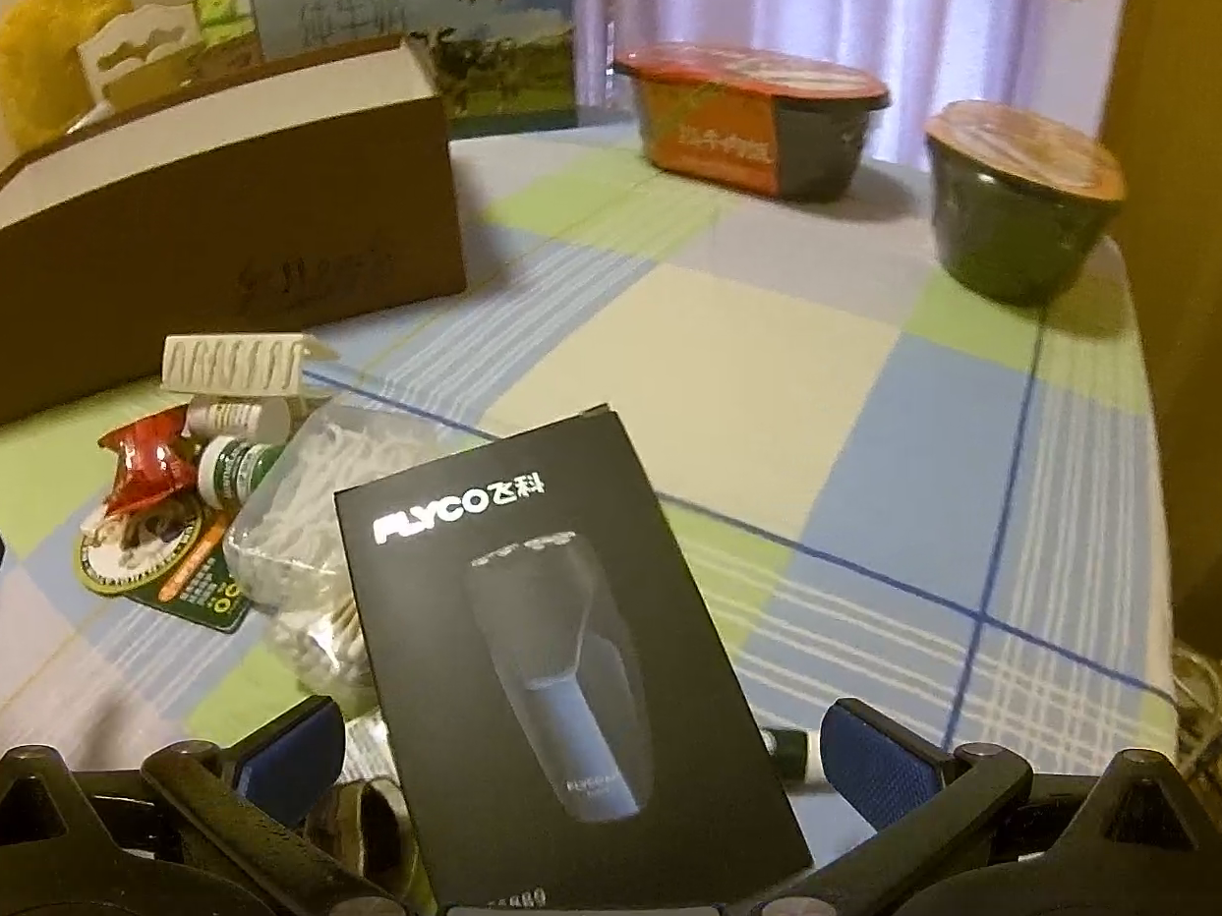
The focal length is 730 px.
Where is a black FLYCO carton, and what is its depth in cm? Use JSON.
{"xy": [570, 723], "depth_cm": 15.6}
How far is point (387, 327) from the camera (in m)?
0.38
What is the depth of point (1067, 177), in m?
0.31
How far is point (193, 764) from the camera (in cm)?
8.3
